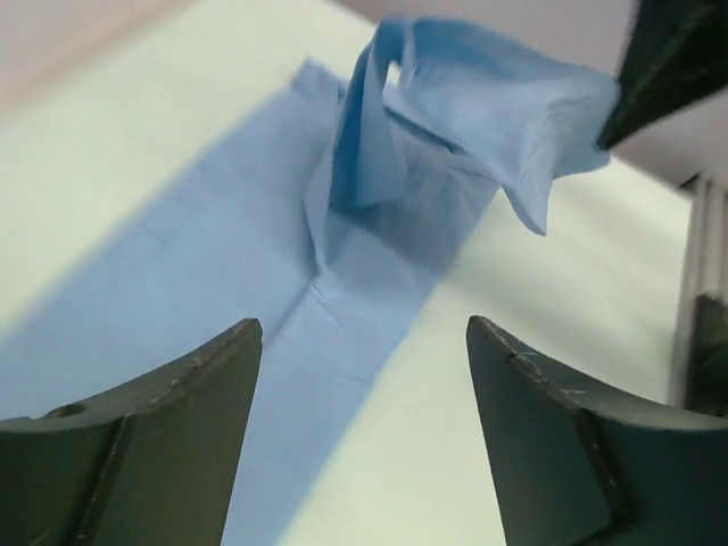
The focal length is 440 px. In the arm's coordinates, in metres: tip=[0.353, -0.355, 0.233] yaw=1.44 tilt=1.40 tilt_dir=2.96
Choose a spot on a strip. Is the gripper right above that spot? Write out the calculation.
Strip: pixel (229, 286)
Where the gripper would land: (284, 427)
Error right in the image ≈ -0.055 m
Error up in the image ≈ 0.110 m
Image right, in the arm's axes = (cos(yaw), sin(yaw)) = (cos(1.44), sin(1.44)) = (0.130, 0.991)
Image up, in the arm's axes = (-sin(yaw), cos(yaw)) = (-0.991, 0.130)
Move = error right × image right + error up × image up = -0.055 × (0.130, 0.991) + 0.110 × (-0.991, 0.130) = (-0.116, -0.040) m
Goal = tip + move = (0.353, -0.355) + (-0.116, -0.040) = (0.237, -0.395) m
Length of the move = √((-0.116)² + (-0.040)²) = 0.123 m
Lined up (within 0.02 m)? 0.123 ≥ 0.02, so no
